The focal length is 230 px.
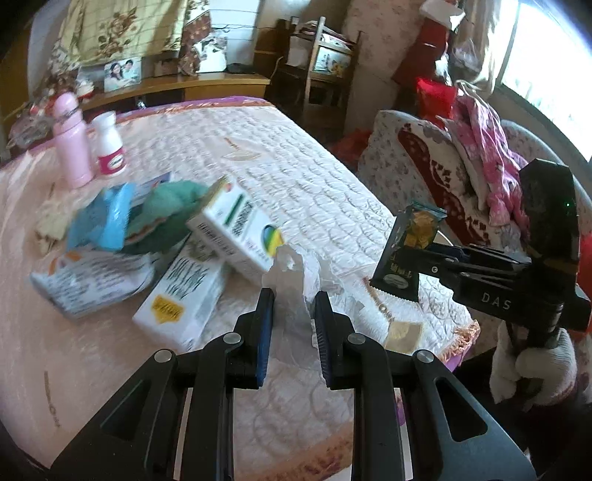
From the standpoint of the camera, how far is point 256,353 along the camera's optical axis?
7.1 centimetres

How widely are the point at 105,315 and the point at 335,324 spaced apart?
0.720 feet

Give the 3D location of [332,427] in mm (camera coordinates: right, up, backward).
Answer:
(33, -158, -144)

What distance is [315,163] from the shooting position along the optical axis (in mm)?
418

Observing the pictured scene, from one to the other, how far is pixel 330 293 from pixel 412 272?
8.9 cm

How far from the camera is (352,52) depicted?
1.096 metres

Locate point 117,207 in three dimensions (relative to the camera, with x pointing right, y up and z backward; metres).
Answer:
(-0.169, 0.034, -0.169)

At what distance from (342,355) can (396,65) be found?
186.5cm

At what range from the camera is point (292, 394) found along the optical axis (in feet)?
0.529

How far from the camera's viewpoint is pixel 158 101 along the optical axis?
1.023m

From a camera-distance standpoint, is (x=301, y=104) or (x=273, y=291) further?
(x=301, y=104)

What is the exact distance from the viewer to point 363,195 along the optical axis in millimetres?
369

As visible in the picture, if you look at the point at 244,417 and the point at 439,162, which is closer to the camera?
the point at 244,417

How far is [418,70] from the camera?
3.224 ft

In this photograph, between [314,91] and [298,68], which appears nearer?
[298,68]

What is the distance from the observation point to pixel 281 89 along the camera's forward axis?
1.377 meters

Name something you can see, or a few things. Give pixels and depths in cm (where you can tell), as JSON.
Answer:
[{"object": "blue wrapper", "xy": [107, 221], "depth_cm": 16.1}, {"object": "yellow label", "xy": [166, 309], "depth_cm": 14.9}, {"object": "pink quilted table cover", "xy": [333, 177], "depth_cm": 39.1}, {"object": "crumpled white tissue", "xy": [296, 273], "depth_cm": 12.0}, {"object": "silver printed snack bag", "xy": [92, 273]}]

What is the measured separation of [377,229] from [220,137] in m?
0.351
